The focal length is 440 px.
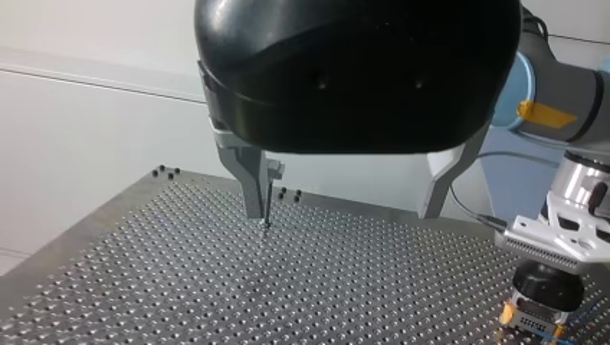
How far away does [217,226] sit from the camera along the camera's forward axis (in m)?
0.672

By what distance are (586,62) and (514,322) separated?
107.7 centimetres

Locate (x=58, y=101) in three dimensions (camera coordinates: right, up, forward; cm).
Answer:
(-76.5, 25.8, 133.4)

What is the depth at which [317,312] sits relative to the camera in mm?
518

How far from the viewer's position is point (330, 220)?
74.1 centimetres

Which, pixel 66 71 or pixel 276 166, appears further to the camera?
pixel 66 71

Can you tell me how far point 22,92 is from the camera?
1343 mm

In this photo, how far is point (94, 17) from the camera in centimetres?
145.3

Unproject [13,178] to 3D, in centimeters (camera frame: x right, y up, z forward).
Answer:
(-100.0, 2.4, 147.9)

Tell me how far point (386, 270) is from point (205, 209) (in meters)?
0.309

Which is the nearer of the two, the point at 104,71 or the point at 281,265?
the point at 281,265

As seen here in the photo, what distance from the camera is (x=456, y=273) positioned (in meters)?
0.639

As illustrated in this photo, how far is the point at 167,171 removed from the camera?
84.1cm

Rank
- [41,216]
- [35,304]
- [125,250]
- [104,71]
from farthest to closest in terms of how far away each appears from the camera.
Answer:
1. [41,216]
2. [104,71]
3. [125,250]
4. [35,304]

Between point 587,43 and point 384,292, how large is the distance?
1.128 meters

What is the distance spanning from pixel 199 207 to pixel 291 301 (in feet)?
0.884

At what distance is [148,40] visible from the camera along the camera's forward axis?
4.788ft
